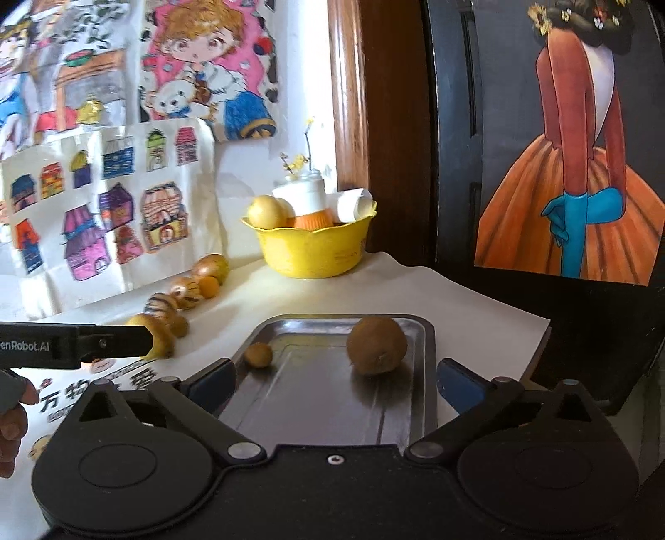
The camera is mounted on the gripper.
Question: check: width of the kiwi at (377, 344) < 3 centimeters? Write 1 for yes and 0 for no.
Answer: 0

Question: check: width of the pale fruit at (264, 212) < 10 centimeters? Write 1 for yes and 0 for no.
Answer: 1

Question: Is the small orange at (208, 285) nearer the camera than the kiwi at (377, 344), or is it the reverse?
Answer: the kiwi

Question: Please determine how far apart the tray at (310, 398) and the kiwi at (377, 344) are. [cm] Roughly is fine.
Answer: 8 centimeters

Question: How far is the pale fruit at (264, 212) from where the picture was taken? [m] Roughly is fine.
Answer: 0.42 meters

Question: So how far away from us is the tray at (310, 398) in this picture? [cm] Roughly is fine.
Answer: 27 centimeters

